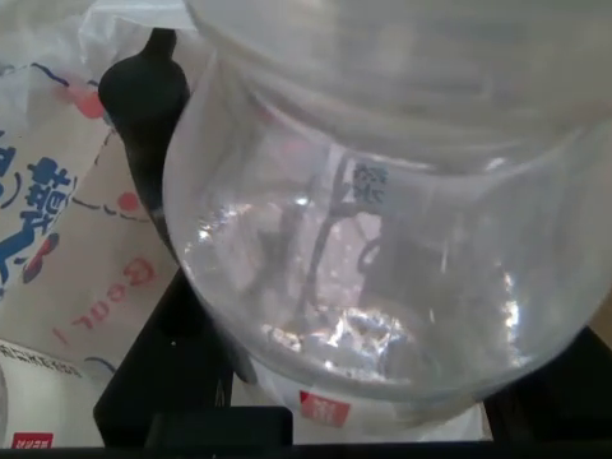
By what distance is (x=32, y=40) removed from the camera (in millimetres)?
160

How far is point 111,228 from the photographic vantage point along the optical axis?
0.874 ft

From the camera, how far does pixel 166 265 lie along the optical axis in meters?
0.263

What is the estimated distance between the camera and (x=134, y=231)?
10.56 inches

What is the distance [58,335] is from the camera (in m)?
0.241

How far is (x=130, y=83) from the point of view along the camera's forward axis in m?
0.155

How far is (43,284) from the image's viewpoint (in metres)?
0.247

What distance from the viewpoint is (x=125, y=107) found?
15.1cm
